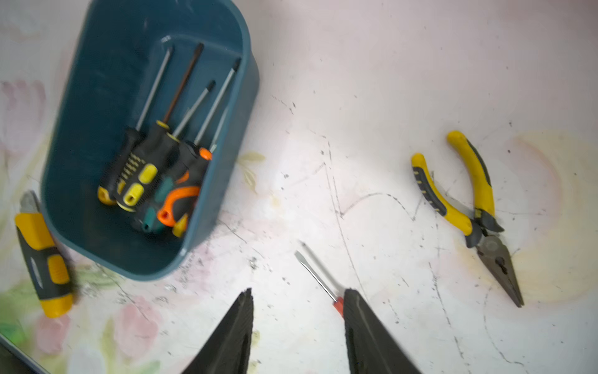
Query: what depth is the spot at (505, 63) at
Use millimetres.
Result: 200 mm
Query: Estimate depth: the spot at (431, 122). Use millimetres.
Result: 210 mm
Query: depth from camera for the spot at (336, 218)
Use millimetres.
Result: 225 mm
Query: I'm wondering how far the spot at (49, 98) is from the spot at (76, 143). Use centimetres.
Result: 14.3 cm
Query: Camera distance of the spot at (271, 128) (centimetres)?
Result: 23.5 cm
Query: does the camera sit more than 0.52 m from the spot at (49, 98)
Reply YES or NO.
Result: NO
